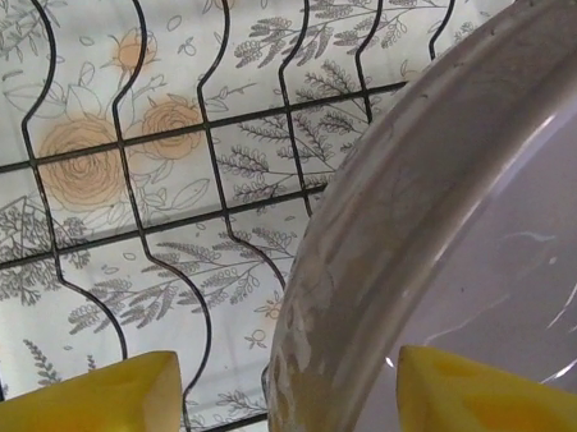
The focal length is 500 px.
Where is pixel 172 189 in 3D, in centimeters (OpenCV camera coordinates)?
(-5.4, -1.2, 22.8)

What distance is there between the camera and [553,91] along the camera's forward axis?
0.223 ft

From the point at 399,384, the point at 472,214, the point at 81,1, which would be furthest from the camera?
the point at 81,1

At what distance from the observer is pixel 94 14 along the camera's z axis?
0.215m

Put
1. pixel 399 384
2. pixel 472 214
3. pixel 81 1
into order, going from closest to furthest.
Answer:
pixel 472 214, pixel 399 384, pixel 81 1

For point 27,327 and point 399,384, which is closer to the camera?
point 399,384

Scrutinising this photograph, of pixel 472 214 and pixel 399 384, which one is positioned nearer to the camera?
pixel 472 214

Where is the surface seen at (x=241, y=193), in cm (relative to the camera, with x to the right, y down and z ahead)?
(-2.2, -1.1, 23.4)

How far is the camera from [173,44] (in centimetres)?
22.3

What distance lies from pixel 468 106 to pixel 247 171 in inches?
6.41

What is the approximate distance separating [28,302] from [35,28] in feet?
0.397

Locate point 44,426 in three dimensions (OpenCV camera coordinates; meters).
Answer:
(-0.036, 0.031, 0.073)

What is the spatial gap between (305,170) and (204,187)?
49mm

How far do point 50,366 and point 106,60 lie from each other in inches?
5.49

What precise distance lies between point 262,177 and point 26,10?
12.8 cm

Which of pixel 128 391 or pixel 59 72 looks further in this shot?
pixel 59 72

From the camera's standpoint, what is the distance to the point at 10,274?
8.53 inches

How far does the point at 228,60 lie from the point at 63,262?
119 millimetres

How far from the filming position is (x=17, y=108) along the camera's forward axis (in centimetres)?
21.2

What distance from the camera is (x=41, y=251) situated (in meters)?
0.219

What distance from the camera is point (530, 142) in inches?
2.65

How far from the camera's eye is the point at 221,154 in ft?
0.759

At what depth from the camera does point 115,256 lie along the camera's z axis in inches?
8.86
